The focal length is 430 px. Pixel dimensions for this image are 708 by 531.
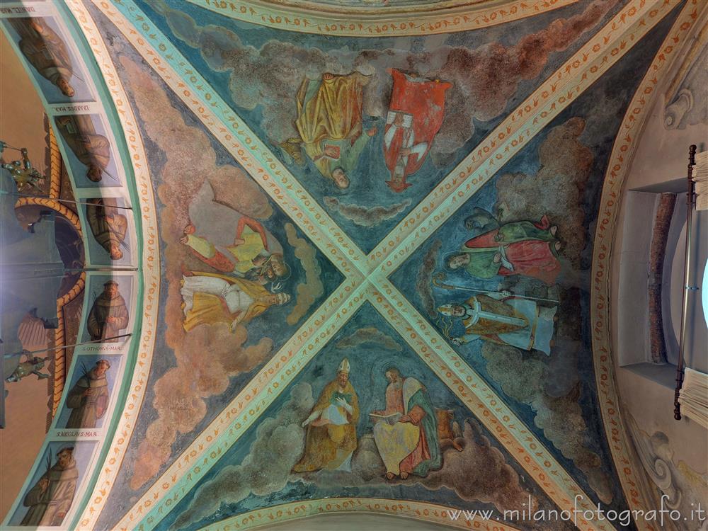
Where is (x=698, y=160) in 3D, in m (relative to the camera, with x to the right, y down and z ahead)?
(3.46, -1.06, 4.33)

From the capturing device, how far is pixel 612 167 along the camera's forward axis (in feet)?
18.6

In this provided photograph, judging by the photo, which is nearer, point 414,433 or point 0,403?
point 0,403

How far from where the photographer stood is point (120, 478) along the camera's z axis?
5.78 metres

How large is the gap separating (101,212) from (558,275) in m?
6.41

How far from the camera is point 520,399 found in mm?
6238

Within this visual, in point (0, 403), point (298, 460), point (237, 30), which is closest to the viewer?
point (0, 403)

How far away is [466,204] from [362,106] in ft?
6.57

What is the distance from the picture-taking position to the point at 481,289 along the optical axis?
252 inches

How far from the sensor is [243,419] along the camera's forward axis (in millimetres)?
6301

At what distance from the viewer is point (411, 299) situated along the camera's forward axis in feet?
21.5

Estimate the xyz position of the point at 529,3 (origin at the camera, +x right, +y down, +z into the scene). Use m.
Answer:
(2.08, -3.11, 5.11)

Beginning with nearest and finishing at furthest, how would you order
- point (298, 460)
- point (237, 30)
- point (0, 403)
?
point (0, 403) → point (237, 30) → point (298, 460)

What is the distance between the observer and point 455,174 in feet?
20.1

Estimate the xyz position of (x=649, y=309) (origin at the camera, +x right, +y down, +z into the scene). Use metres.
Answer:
(3.80, 0.57, 5.54)

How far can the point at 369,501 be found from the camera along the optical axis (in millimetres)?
6406

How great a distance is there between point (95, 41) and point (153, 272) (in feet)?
9.70

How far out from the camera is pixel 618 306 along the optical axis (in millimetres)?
5695

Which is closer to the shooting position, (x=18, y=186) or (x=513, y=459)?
(x=18, y=186)

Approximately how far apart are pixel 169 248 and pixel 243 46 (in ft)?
9.63

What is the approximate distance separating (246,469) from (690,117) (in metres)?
7.05

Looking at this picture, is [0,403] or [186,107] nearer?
[0,403]

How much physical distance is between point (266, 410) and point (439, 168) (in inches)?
171
